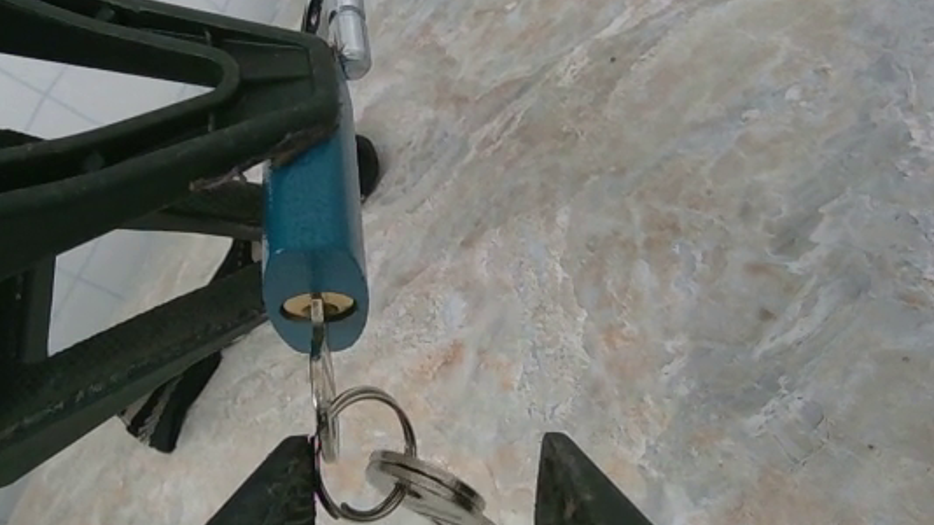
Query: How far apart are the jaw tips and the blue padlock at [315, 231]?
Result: About 37 mm straight-line.
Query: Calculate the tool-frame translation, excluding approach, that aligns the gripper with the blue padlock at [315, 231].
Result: You'd move 14 mm left and 33 mm up.
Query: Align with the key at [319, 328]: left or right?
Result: For the key at [319, 328], it's left.
